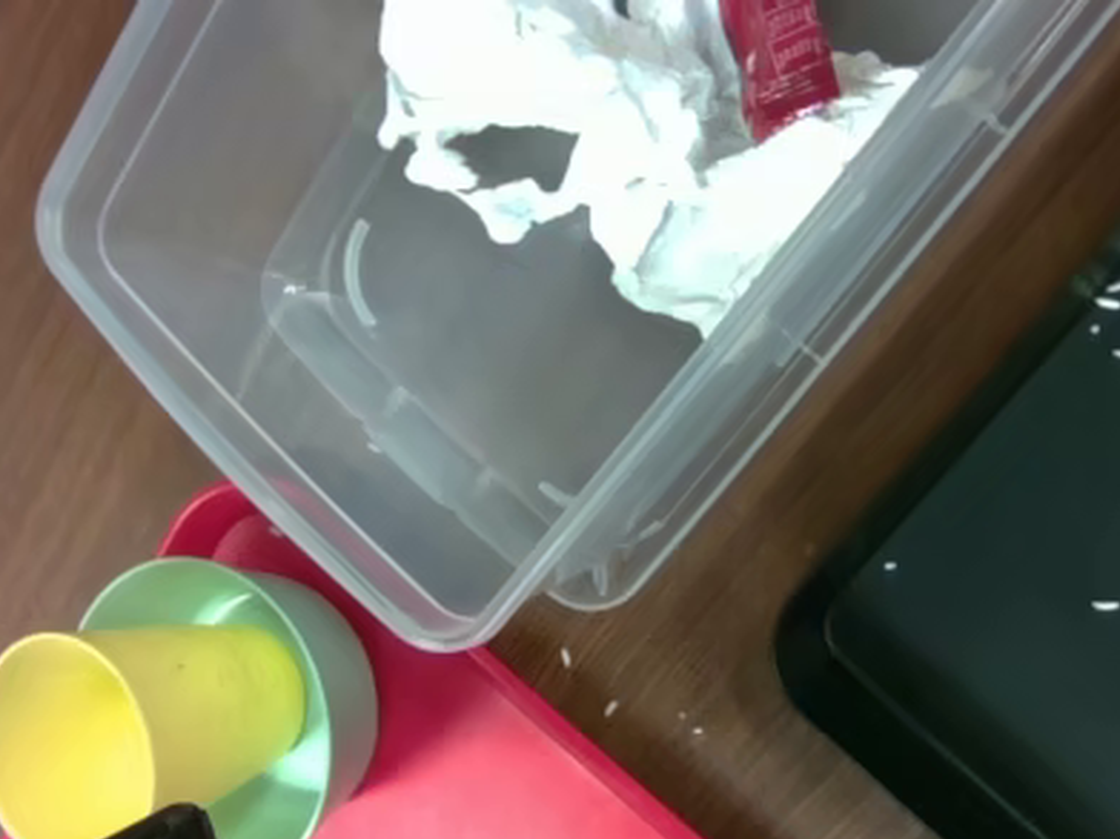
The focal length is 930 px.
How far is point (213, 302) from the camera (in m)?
0.294
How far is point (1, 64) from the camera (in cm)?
39.7
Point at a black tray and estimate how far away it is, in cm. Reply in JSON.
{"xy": [1046, 717], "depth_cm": 27.9}
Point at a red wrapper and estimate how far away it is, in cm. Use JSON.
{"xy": [792, 95], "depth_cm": 25.5}
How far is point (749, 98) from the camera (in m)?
0.267
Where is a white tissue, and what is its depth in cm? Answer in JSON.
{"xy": [562, 67], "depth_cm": 25.6}
